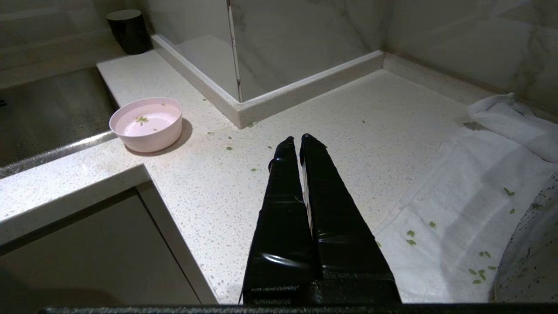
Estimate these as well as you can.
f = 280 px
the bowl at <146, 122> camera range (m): 0.52
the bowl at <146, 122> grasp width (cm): 12
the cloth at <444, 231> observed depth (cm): 36
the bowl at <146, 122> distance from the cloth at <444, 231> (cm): 52
